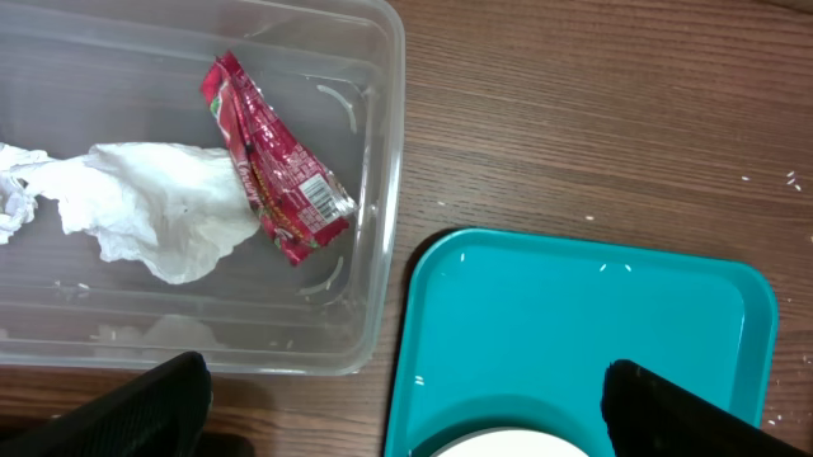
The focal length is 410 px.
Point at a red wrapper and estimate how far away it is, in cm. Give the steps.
Pixel: (273, 158)
Edge pixels: (203, 82), (329, 240)
Size in the image = √((329 − 203)² + (240 − 82)²) = 202 px
Actual size ≈ 13.1 cm
Depth = focal length × actual size / size in the image = 410 × 13.1 / 202 = 26.6 cm
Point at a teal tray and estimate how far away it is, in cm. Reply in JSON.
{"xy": [597, 319], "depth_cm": 32.7}
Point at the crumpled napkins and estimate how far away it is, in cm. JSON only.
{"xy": [154, 216], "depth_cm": 24.3}
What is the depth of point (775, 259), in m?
0.35
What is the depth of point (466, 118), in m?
0.31
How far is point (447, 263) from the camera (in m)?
0.31
